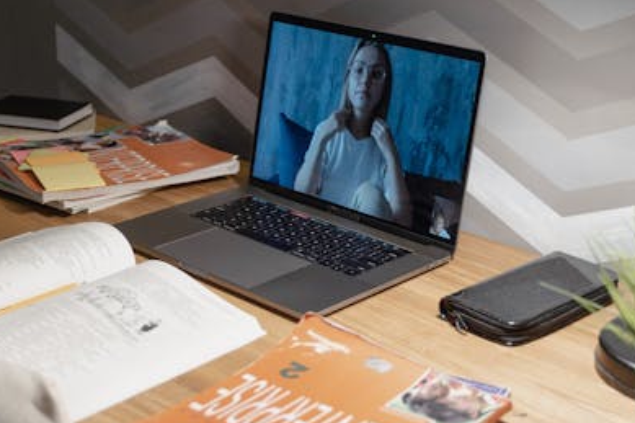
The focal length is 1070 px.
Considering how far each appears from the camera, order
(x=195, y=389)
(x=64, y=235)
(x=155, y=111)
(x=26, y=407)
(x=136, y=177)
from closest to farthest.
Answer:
1. (x=26, y=407)
2. (x=195, y=389)
3. (x=64, y=235)
4. (x=136, y=177)
5. (x=155, y=111)

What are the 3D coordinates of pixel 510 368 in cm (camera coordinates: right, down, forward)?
(20, 16, 110)

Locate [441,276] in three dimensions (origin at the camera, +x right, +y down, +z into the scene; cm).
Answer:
(15, 8, 131)

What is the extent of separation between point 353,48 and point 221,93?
1.32 feet

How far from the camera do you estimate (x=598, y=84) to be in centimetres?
131

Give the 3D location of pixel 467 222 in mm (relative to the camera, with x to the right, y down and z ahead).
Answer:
(208, 16, 1486)

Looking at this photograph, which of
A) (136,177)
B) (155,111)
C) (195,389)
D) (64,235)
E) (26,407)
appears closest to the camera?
(26,407)

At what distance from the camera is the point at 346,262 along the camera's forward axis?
132 cm

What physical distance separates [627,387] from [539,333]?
0.13 m

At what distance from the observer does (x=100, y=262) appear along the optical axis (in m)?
1.27

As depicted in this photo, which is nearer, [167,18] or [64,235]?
[64,235]

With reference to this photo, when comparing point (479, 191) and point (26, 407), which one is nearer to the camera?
point (26, 407)

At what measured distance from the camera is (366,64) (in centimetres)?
141

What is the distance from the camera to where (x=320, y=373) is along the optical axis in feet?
3.38

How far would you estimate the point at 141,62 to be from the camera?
190 centimetres

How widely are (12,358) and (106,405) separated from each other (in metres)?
0.12

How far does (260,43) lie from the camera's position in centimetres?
169

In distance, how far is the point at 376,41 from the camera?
4.59ft

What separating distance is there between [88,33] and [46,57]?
121mm

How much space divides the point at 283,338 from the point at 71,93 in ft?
3.56

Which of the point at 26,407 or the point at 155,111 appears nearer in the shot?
the point at 26,407

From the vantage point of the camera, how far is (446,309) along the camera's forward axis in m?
1.19

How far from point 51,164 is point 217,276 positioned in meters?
0.43
